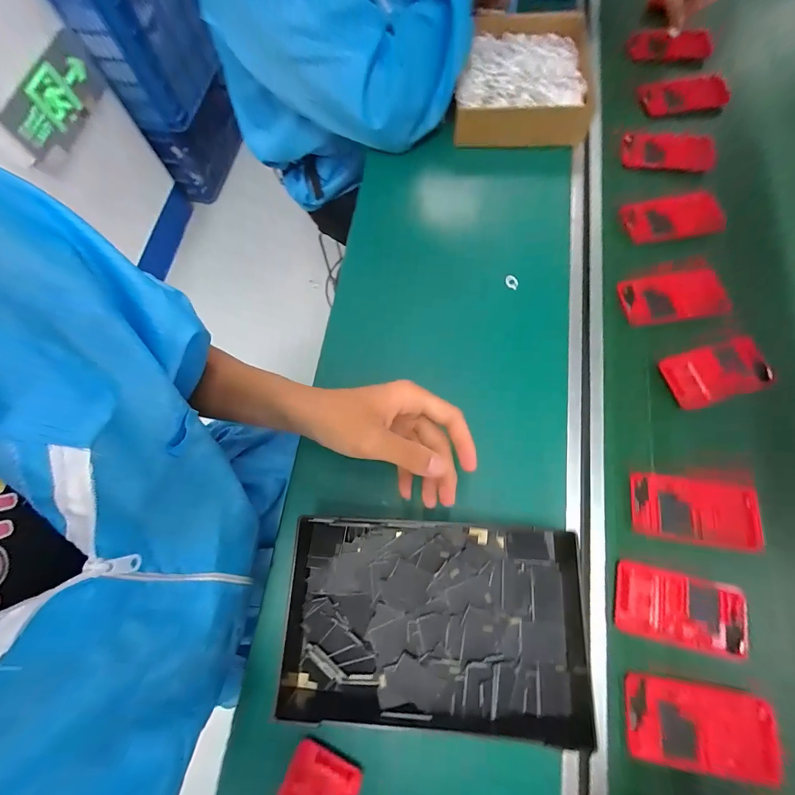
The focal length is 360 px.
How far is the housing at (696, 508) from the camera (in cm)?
36.4
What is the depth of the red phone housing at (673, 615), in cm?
33.7
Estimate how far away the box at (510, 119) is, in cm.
52.7
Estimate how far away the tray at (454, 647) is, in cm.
33.0
